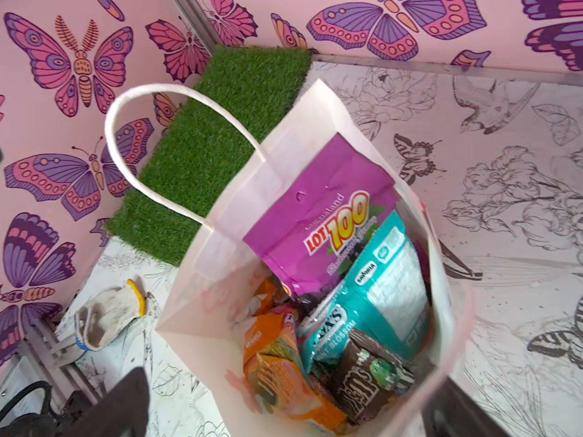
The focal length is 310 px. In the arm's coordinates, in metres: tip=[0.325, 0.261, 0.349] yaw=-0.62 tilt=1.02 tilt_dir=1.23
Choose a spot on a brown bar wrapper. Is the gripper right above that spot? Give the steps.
Brown bar wrapper: pixel (373, 376)
Where the gripper would land: (375, 389)
Offset right in the image ≈ 0.001 m
Offset up in the image ≈ 0.008 m
Image right, in the arm's axes = (cos(yaw), sin(yaw)) = (cos(-0.62), sin(-0.62)) = (0.814, -0.581)
Image up, in the arm's axes = (-sin(yaw), cos(yaw)) = (0.581, 0.814)
Move = offset right * image right + offset up * image up = 0.001 * (0.814, -0.581) + 0.008 * (0.581, 0.814) = (0.005, 0.006) m
Goal = tip + move = (0.325, 0.261) + (0.005, 0.006) = (0.330, 0.267) m
Length of the move = sqrt(0.005^2 + 0.006^2) = 0.008 m
Lined up (within 0.02 m)? 0.008 < 0.02, so yes
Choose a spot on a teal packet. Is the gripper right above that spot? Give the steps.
Teal packet: pixel (379, 300)
Where the gripper would land: (375, 389)
Offset right in the image ≈ 0.013 m
Offset up in the image ≈ 0.057 m
Image right, in the arm's axes = (cos(yaw), sin(yaw)) = (cos(-0.62), sin(-0.62)) = (0.814, -0.581)
Image up, in the arm's axes = (-sin(yaw), cos(yaw)) = (0.581, 0.814)
Move = offset right * image right + offset up * image up = 0.013 * (0.814, -0.581) + 0.057 * (0.581, 0.814) = (0.044, 0.039) m
Goal = tip + move = (0.325, 0.261) + (0.044, 0.039) = (0.369, 0.300) m
Length of the move = sqrt(0.044^2 + 0.039^2) = 0.059 m
Lined up (within 0.02 m)? 0.059 >= 0.02, so no
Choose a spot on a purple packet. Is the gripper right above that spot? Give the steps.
Purple packet: pixel (311, 233)
Where the gripper would land: (375, 389)
Offset right in the image ≈ -0.029 m
Offset up in the image ≈ 0.104 m
Image right, in the arm's axes = (cos(yaw), sin(yaw)) = (cos(-0.62), sin(-0.62)) = (0.814, -0.581)
Image up, in the arm's axes = (-sin(yaw), cos(yaw)) = (0.581, 0.814)
Move = offset right * image right + offset up * image up = -0.029 * (0.814, -0.581) + 0.104 * (0.581, 0.814) = (0.037, 0.102) m
Goal = tip + move = (0.325, 0.261) + (0.037, 0.102) = (0.362, 0.363) m
Length of the move = sqrt(0.037^2 + 0.102^2) = 0.109 m
Lined up (within 0.02 m)? 0.109 >= 0.02, so no
